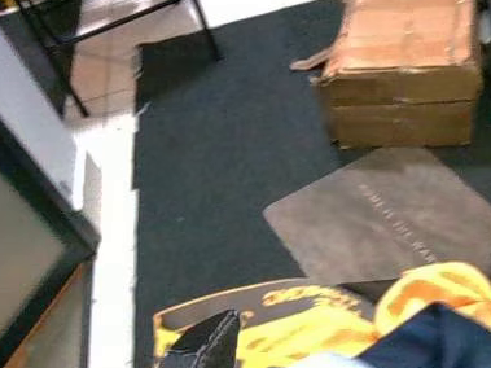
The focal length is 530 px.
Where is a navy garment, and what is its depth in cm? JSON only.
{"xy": [437, 346], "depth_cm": 17.7}
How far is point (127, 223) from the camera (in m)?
1.048
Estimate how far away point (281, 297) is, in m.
0.284
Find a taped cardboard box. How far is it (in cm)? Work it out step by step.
Location: (400, 82)
Edges: (328, 58), (478, 53)
Apparent size = sqrt((478 - 328)^2 + (58 - 53)^2) = 150 px
Physical size: about 26.4 cm
Depth = focal length * physical size / apparent size = 530 * 26.4 / 150 = 93.3 cm
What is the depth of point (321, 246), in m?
0.928
